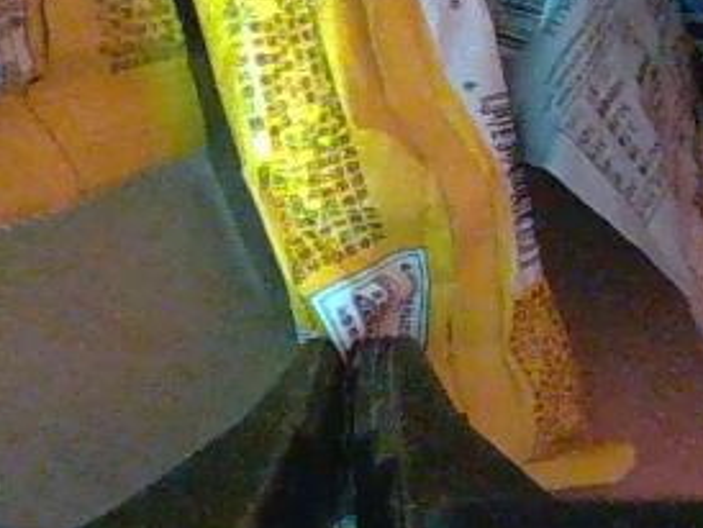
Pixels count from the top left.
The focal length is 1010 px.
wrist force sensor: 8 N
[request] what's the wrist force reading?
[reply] 8 N
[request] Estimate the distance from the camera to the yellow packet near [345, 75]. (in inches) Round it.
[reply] Close to 5in.
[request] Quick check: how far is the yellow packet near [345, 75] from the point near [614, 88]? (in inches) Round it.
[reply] Straight line: 2in.
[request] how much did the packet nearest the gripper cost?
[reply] can't tell from the photo
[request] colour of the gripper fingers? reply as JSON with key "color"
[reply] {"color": "black"}
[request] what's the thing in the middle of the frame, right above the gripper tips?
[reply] a shiny packet with printed text
